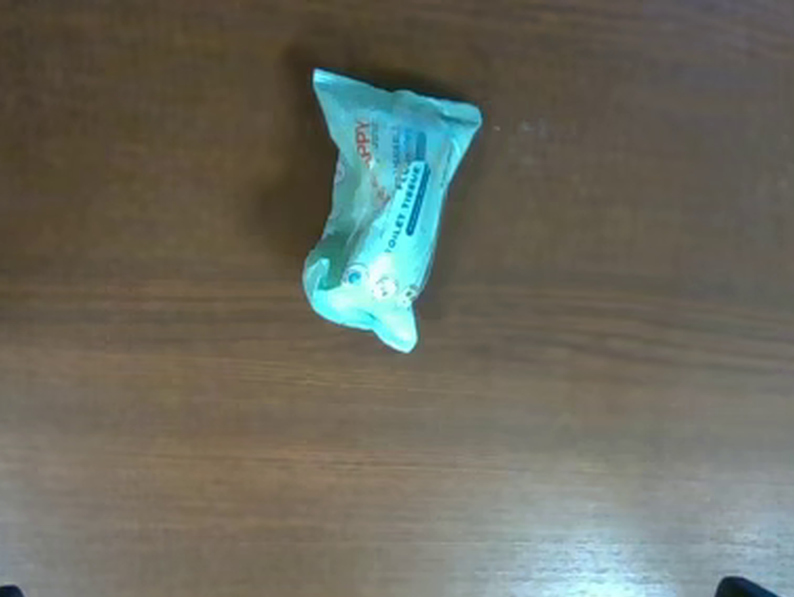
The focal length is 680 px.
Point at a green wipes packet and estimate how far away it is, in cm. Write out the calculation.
Position in the image: (400, 129)
Edge pixels: (344, 325), (398, 91)
Size in the image = sqrt((398 - 344)^2 + (325 - 91)^2) = 240 px
Physical size: about 11.4 cm
Depth = focal length * physical size / size in the image = 680 * 11.4 / 240 = 32.3 cm
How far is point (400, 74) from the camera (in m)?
0.346
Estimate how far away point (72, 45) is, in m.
0.324
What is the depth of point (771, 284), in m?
0.392
